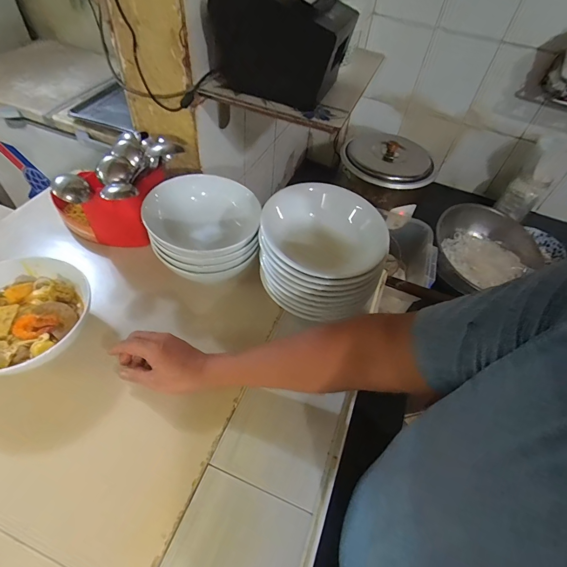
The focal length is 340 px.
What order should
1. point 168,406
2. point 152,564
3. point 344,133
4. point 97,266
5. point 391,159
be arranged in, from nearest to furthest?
point 152,564
point 168,406
point 97,266
point 391,159
point 344,133

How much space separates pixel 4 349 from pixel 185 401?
0.261 metres

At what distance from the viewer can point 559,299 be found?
237 millimetres

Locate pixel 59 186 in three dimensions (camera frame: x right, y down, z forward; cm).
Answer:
(-35.9, -15.6, 54.8)

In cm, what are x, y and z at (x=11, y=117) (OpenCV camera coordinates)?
(-96.0, -58.8, 120.6)

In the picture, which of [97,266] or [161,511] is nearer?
[161,511]

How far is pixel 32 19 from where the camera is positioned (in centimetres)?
161.6

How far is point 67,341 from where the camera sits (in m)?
0.496

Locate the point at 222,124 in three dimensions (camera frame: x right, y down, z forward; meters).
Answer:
(-0.125, -0.326, 0.699)

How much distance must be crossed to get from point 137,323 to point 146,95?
1.308 feet

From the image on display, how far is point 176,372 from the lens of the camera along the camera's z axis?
18.61 inches

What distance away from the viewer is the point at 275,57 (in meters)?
0.585

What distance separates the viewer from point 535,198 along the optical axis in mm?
1174

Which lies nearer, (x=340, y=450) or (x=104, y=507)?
(x=104, y=507)

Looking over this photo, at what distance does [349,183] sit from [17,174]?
1.533m

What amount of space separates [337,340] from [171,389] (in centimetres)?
24.8

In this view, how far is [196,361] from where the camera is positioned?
0.485 metres

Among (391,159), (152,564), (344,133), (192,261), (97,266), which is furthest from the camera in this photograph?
(344,133)

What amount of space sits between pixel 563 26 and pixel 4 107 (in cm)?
180.1

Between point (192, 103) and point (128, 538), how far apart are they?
2.110 ft

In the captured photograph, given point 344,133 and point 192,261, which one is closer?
point 192,261

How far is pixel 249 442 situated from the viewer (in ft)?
1.554

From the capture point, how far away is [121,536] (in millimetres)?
401
